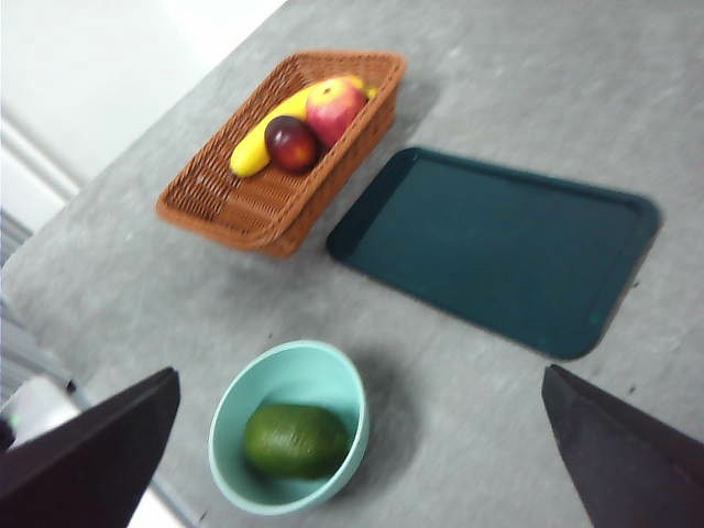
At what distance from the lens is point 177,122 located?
783 mm

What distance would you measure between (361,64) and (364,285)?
28.7 cm

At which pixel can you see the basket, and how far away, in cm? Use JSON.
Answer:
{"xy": [220, 199], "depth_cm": 59.6}

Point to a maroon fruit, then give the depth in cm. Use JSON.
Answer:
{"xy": [292, 141], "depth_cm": 53.9}

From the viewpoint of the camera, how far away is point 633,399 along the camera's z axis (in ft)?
1.084

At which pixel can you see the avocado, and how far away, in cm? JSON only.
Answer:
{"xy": [294, 439], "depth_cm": 34.2}

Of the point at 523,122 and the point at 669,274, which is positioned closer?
the point at 669,274

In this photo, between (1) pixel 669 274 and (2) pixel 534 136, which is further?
(2) pixel 534 136

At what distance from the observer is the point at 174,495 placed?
41.2cm

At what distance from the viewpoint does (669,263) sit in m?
0.376

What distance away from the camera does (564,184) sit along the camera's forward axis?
443 mm

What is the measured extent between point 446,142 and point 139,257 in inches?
15.48

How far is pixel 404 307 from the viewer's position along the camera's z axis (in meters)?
0.436

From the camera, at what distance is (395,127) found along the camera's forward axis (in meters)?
0.586

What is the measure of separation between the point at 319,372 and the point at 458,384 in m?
0.108

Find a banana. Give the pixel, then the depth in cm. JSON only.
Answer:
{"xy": [252, 152], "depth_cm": 57.3}

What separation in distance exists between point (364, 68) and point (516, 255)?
1.016 ft

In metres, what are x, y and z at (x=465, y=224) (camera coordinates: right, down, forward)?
(0.098, -0.035, 0.461)

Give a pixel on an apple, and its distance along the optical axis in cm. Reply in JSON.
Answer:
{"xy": [333, 107], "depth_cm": 53.0}

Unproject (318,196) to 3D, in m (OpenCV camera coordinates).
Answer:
(-0.044, -0.069, 0.513)

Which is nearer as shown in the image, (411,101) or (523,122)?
(523,122)

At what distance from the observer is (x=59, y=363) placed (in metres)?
0.551
